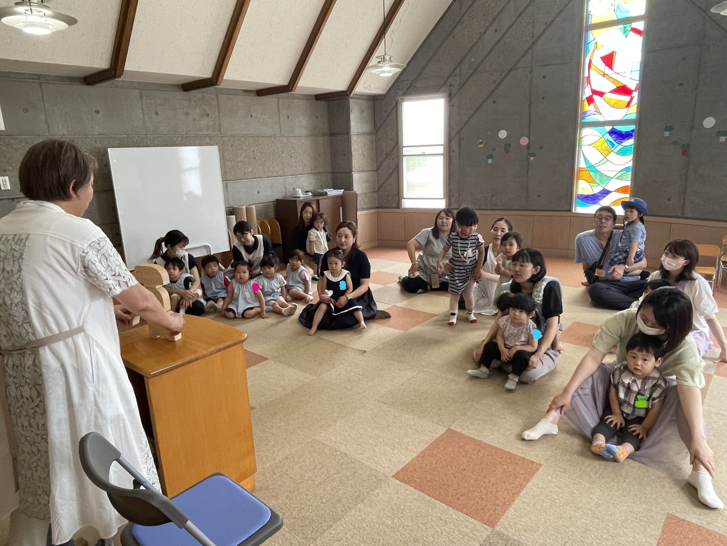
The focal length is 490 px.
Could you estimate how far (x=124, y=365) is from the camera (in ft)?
6.56

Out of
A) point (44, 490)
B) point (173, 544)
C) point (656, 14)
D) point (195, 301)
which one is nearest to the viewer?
point (173, 544)

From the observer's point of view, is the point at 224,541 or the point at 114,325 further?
the point at 114,325

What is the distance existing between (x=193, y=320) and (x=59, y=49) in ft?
12.3

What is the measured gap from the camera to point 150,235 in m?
5.96

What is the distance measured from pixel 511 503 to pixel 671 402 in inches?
39.7

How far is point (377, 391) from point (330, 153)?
5997 millimetres

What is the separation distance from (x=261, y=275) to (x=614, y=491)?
4.04 meters

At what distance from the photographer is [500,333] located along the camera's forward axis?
3602 mm

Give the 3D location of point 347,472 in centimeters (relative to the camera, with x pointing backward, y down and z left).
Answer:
(-259, 105, 8)

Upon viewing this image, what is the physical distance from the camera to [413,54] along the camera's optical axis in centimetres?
820

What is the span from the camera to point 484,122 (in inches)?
308

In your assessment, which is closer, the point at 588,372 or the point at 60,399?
the point at 60,399

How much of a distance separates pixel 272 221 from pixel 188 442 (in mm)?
5538

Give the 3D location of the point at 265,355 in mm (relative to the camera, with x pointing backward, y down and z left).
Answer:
(-4238, 708, 841)

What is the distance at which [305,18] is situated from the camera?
20.3 feet

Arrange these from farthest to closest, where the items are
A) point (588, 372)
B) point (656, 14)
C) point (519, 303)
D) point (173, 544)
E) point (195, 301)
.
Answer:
point (656, 14)
point (195, 301)
point (519, 303)
point (588, 372)
point (173, 544)

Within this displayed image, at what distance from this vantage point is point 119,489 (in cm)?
119

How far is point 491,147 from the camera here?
7832mm

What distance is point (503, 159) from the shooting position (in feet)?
25.5

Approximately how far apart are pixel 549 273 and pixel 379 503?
514 cm

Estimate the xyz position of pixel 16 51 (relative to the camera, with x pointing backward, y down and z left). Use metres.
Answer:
(-4.41, -1.98, 3.11)

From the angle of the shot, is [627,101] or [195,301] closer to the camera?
[195,301]
